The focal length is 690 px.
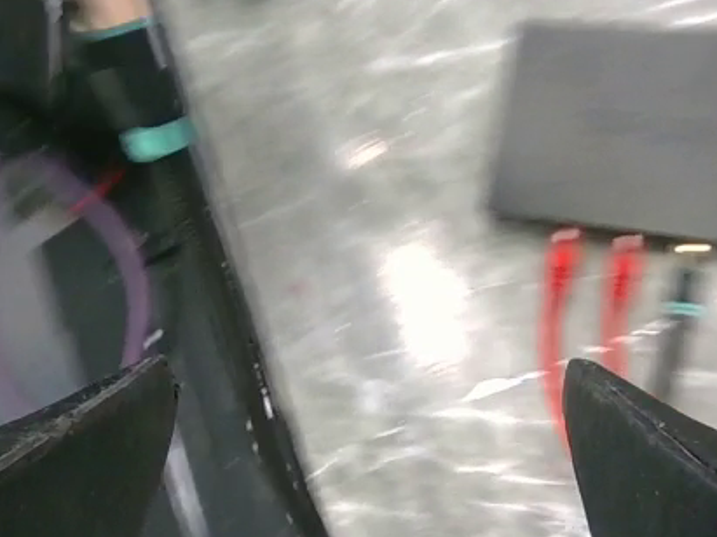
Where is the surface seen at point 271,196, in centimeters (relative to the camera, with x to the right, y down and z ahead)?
(-5.2, -4.3, 41.7)

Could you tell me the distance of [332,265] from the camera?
39.5 centimetres

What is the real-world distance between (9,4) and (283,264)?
188 millimetres

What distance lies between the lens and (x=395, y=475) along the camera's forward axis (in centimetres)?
36.5

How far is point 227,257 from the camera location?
1.387 ft

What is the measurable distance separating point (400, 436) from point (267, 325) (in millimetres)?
103

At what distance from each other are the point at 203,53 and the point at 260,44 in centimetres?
4.2

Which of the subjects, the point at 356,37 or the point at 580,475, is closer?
the point at 580,475

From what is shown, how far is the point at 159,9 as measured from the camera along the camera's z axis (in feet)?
1.54

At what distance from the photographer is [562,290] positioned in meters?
0.34

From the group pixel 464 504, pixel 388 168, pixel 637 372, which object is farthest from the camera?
pixel 388 168

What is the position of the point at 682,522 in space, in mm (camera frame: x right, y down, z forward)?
(42, 33, 86)

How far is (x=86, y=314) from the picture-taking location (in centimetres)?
45.0

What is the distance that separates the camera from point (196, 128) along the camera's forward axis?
0.44 m

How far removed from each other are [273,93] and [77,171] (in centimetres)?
13.9

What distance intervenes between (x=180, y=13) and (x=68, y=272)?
186 mm

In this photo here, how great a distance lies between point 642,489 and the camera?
10.1 centimetres

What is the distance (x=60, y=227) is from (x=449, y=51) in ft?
0.92

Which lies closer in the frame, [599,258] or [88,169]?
[599,258]

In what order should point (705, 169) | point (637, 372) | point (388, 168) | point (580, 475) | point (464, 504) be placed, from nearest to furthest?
point (580, 475)
point (705, 169)
point (637, 372)
point (464, 504)
point (388, 168)

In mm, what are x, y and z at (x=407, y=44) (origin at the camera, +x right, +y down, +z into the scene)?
(28, -128, 396)

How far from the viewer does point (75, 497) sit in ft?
0.35

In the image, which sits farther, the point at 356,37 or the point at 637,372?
the point at 356,37
